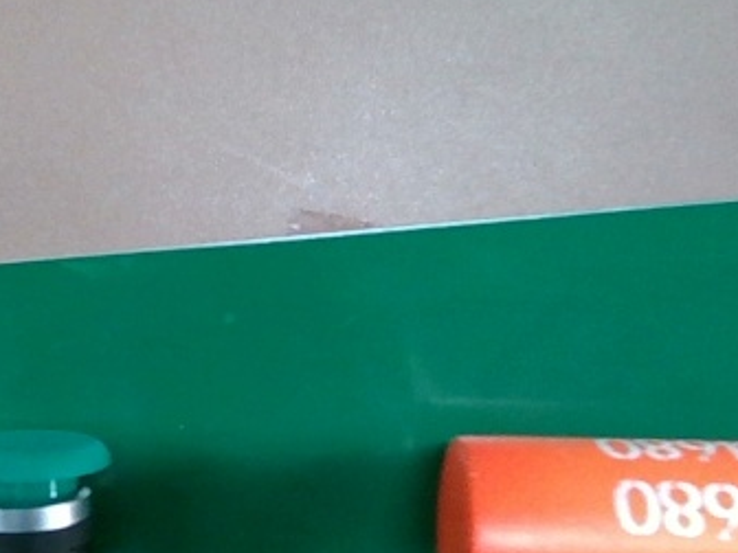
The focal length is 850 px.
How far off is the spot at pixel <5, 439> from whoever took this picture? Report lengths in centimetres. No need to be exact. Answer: roughly 20cm
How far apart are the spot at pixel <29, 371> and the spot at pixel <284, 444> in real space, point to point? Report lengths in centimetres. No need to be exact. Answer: roughly 7cm
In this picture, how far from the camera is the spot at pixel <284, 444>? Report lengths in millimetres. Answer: roughly 205mm
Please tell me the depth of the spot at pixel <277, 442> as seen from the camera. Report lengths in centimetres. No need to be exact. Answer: roughly 21cm
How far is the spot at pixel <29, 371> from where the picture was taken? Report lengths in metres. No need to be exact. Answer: roughly 0.20m
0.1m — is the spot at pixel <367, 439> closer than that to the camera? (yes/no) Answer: no
